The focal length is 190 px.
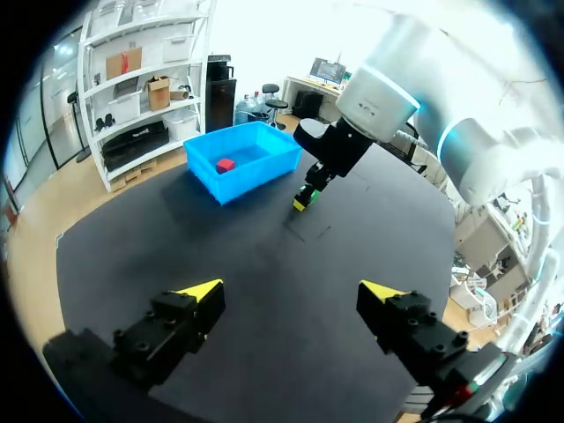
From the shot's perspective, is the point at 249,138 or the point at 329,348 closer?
the point at 329,348

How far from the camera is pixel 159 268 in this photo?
0.225 metres

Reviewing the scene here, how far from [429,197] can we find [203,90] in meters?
1.852

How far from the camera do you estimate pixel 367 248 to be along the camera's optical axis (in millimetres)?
333

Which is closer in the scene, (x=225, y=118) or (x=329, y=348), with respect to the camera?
(x=329, y=348)

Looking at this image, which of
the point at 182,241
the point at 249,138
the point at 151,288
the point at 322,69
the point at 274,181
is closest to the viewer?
the point at 151,288

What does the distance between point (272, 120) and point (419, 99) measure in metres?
2.443

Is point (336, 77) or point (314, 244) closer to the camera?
point (314, 244)

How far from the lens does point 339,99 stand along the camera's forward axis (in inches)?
7.94

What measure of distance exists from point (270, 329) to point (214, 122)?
2.104m

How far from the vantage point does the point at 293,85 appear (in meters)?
2.358

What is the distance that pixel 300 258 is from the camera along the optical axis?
11.44 inches

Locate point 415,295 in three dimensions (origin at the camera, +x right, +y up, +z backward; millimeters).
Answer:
(68, -44, -77)

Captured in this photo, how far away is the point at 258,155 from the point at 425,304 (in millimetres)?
469

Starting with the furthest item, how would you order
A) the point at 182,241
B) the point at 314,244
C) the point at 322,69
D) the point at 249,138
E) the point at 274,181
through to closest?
1. the point at 322,69
2. the point at 249,138
3. the point at 274,181
4. the point at 314,244
5. the point at 182,241

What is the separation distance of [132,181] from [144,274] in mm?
1591

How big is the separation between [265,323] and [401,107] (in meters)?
0.311

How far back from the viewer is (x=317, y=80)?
2307 mm

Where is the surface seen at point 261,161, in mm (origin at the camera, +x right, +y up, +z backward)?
(-54, 99, -330)

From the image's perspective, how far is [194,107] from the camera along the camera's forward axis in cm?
150.7

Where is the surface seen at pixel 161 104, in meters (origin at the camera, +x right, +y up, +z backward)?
(-1.038, 0.896, -1.023)

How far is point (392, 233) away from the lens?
37.5cm

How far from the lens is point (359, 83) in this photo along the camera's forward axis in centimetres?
16.6
